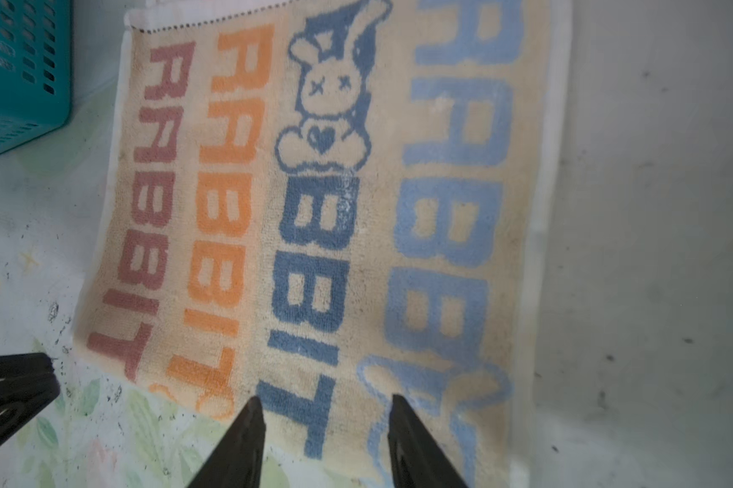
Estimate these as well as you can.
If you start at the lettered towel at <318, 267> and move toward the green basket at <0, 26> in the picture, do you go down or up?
up

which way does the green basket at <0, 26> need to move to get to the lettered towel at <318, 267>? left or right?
right

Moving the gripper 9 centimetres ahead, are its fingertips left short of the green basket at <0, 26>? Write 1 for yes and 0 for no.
1

